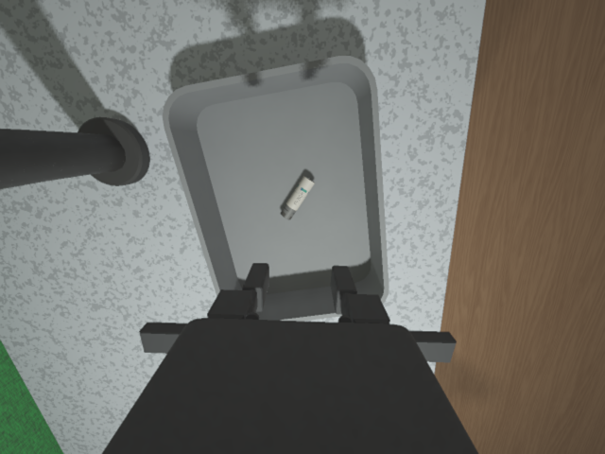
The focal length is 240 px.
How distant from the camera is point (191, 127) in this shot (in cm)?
31.1

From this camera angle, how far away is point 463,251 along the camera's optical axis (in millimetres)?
1098

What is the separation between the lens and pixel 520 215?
104.1 centimetres

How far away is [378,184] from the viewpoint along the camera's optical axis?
27.7 centimetres

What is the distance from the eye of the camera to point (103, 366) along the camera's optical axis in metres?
0.466

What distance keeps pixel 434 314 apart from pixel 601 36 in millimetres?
1238

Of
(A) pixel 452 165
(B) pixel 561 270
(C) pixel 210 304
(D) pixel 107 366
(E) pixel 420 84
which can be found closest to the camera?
(E) pixel 420 84

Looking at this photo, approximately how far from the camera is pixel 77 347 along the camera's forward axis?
0.453m

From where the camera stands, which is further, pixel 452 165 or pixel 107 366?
pixel 107 366

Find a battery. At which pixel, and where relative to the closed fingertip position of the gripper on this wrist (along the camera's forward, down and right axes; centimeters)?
[297, 198], offset (19.3, -6.9, -0.6)

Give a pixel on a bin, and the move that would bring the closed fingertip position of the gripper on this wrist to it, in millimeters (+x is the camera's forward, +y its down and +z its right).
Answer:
[263, 164], offset (197, -118, -54)

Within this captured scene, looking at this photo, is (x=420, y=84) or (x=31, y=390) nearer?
(x=420, y=84)

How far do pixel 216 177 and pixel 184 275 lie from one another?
0.178 m

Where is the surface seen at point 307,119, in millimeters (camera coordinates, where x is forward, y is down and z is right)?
(321, -144, 7)

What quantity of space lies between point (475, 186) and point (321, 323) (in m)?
1.194

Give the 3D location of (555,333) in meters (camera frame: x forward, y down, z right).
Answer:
(1.227, 0.547, 1.300)

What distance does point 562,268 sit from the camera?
1.115 m

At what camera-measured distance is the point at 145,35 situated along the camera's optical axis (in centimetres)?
29.7

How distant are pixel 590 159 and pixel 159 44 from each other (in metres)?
1.501
